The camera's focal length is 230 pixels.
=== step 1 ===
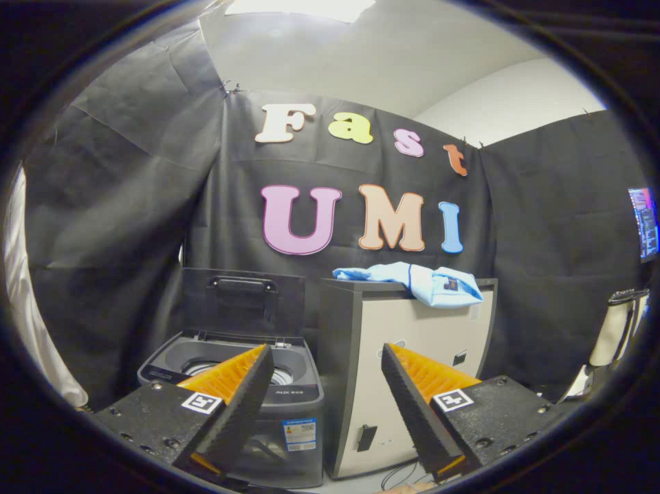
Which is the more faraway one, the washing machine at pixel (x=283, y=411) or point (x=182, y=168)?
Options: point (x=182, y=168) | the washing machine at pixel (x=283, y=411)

point (x=182, y=168)

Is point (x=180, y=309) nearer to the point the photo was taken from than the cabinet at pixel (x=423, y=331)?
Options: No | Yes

No

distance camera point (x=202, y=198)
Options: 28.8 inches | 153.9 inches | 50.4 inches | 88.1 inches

28.8 inches

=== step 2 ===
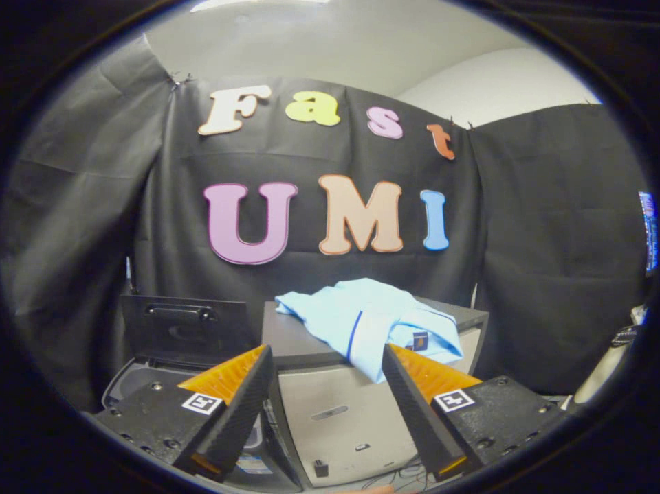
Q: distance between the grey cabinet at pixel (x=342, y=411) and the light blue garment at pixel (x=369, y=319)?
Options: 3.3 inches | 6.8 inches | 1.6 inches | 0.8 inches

6.8 inches

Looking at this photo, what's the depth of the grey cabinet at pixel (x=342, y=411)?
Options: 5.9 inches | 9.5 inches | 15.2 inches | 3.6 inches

9.5 inches

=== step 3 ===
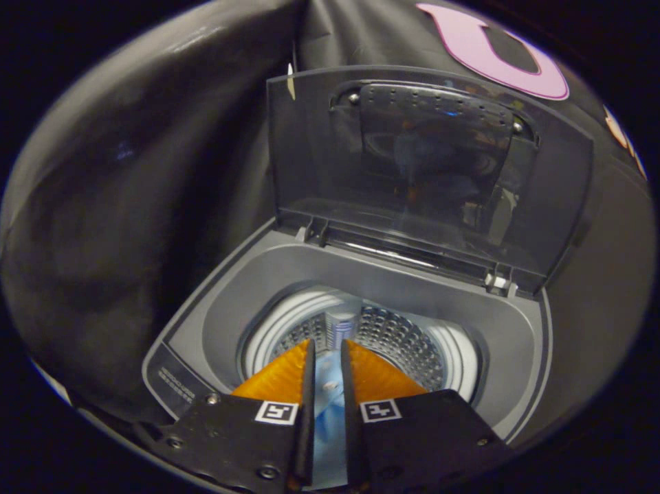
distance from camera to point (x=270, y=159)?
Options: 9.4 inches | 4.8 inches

9.4 inches

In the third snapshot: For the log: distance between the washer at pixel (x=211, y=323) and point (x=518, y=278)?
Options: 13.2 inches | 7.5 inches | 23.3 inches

13.2 inches

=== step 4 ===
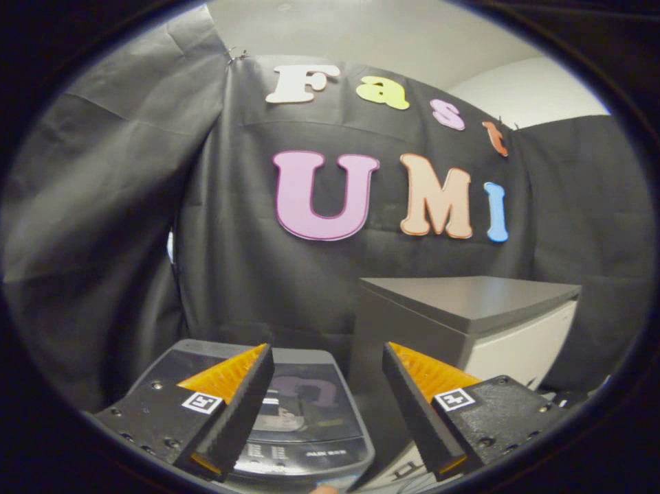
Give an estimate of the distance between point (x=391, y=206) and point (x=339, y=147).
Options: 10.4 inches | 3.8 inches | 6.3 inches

10.4 inches

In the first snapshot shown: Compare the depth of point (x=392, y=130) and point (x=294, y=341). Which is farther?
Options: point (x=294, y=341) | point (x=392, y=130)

point (x=392, y=130)

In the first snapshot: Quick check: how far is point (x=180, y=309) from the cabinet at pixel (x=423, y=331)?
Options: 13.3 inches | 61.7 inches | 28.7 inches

28.7 inches

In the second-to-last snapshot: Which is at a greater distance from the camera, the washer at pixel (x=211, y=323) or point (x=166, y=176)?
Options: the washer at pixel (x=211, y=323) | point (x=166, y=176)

point (x=166, y=176)

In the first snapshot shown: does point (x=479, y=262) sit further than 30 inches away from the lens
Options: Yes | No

Yes

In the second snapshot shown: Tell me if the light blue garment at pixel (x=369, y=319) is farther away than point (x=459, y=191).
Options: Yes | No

No

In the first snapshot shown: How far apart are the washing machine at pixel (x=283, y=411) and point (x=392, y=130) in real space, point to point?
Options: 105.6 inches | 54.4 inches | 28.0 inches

54.4 inches

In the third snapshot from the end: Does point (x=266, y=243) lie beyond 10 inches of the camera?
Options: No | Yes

Yes

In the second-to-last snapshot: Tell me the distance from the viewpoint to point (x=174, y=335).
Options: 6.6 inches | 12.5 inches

6.6 inches

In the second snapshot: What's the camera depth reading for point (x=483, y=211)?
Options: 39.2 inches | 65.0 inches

39.2 inches

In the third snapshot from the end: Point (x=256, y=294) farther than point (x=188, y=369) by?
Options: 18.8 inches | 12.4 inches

12.4 inches

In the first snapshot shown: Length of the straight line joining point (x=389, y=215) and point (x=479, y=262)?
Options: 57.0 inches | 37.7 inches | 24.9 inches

24.9 inches

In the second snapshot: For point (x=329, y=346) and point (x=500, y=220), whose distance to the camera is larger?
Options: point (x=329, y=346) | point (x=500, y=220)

point (x=500, y=220)

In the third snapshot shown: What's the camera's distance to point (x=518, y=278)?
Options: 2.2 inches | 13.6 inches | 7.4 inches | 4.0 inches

7.4 inches

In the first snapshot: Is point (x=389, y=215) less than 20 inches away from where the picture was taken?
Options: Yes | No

No

